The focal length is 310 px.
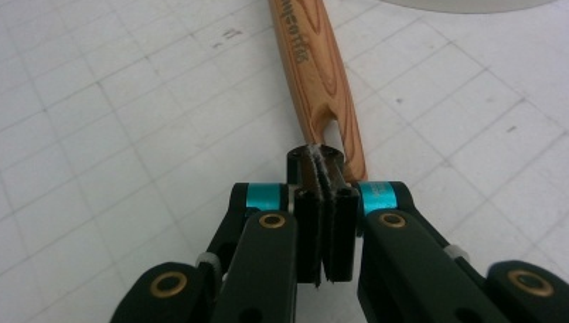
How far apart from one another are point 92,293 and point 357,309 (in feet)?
0.281

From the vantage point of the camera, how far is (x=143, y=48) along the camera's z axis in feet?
0.472

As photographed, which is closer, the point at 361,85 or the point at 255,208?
the point at 255,208

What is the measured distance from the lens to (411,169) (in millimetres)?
116

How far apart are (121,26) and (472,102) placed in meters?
0.166

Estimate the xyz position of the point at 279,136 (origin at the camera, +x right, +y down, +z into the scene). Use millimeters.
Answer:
(-2, -10, 123)

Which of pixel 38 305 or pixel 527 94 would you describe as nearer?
pixel 38 305

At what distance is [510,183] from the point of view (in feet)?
0.371

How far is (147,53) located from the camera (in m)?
0.143

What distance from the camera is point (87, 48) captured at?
5.68 inches

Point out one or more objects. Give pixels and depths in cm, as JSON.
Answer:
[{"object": "whisk handle", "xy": [313, 68], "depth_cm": 11.7}]

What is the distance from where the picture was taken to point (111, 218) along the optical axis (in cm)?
11.0

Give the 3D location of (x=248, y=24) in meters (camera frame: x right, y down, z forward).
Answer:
(-0.018, -0.067, 0.149)

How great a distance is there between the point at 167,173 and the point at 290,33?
7.4cm

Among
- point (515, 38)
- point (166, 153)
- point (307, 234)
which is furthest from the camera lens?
point (515, 38)

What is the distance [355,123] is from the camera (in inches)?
4.11

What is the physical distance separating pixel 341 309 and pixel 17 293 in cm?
10.6

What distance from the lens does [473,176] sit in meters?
0.115
